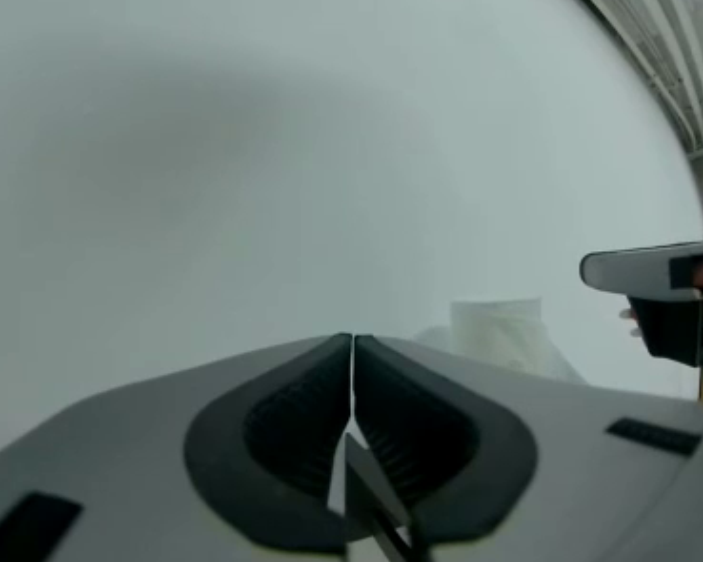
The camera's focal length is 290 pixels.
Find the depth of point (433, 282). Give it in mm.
210 mm from the camera.

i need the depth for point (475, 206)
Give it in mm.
The depth is 235 mm.

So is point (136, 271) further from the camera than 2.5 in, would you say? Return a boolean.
true

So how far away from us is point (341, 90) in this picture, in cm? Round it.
Its depth is about 18 cm.

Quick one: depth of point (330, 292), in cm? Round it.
Roughly 18 cm.

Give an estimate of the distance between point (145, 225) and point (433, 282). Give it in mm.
Roughly 189 mm in a straight line.

